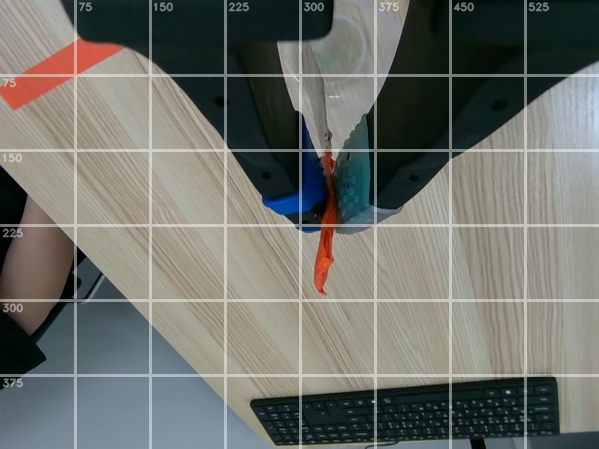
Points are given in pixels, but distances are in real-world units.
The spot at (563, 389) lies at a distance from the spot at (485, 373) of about 0.10 m.
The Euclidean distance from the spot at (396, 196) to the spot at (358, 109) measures 0.21 m.
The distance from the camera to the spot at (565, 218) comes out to 0.32 m.
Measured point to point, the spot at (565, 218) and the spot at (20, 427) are 0.79 m apart.
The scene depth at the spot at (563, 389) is 0.46 m.
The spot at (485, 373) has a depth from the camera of 0.46 m.
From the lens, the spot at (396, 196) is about 0.10 m away.
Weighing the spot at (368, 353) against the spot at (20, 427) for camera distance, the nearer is the spot at (368, 353).
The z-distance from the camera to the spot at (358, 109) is 0.29 m.
